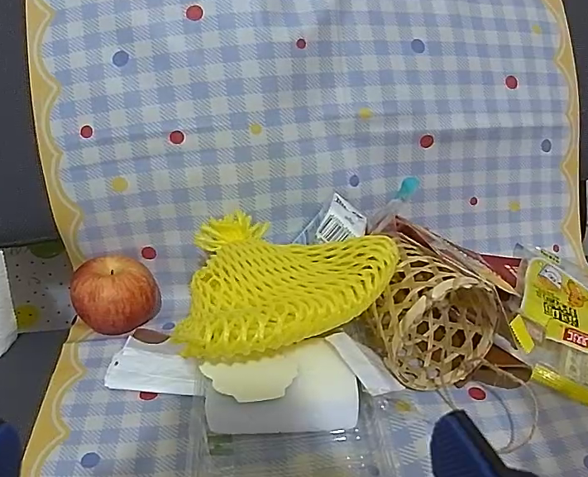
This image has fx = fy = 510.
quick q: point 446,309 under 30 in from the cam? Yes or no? yes
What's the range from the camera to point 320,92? 18.2 in
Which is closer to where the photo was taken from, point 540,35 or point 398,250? point 398,250
